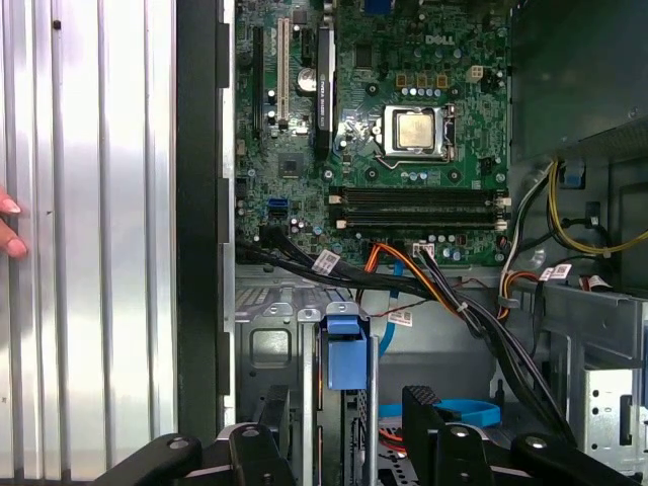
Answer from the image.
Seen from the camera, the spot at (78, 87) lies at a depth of 35.6 centimeters.
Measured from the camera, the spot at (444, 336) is 38.3 centimeters away.
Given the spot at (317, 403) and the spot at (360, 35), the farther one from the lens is the spot at (360, 35).
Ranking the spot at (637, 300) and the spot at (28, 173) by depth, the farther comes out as the spot at (28, 173).
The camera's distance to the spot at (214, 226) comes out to 19.3 centimeters.
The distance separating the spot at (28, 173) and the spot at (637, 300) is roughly 47.1 centimeters.
